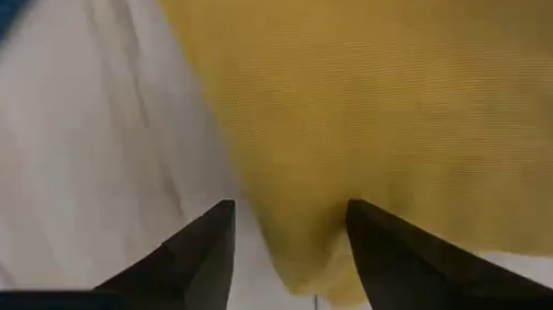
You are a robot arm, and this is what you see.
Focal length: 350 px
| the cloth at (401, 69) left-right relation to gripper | Right |
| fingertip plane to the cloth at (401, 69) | 8 millimetres |
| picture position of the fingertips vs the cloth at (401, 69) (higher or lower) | Lower |
